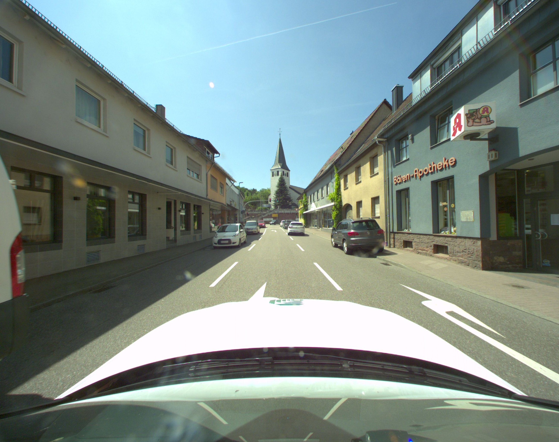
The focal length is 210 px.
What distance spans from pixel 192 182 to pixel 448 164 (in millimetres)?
14727

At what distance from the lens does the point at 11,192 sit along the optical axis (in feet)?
6.26

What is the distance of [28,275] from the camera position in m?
1.98

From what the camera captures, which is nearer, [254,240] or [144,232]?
[144,232]

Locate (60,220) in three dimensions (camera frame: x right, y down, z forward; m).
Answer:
(-2.41, 0.01, 2.26)

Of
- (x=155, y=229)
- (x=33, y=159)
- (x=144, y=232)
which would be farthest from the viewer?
(x=155, y=229)

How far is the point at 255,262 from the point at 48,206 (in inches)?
231

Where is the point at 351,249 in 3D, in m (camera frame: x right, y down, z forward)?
(3.25, 1.40, 9.95)

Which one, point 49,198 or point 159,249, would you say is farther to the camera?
point 159,249

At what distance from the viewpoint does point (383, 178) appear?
477 inches

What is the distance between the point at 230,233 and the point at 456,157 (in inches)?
441

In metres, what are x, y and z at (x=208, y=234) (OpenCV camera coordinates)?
(-6.49, 1.27, 18.17)

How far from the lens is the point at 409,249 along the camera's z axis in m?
9.96

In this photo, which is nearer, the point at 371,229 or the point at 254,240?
the point at 371,229

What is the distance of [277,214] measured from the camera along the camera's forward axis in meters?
74.1

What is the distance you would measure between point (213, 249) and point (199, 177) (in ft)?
24.8

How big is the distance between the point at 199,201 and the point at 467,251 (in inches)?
595

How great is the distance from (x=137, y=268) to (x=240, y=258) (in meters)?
3.59

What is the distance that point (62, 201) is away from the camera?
236cm

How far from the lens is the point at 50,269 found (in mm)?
2177

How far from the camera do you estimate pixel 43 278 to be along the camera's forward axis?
6.85 ft

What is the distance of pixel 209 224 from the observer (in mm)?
18552

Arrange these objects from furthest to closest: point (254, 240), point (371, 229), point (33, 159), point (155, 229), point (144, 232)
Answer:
point (254, 240) > point (155, 229) > point (144, 232) > point (371, 229) > point (33, 159)
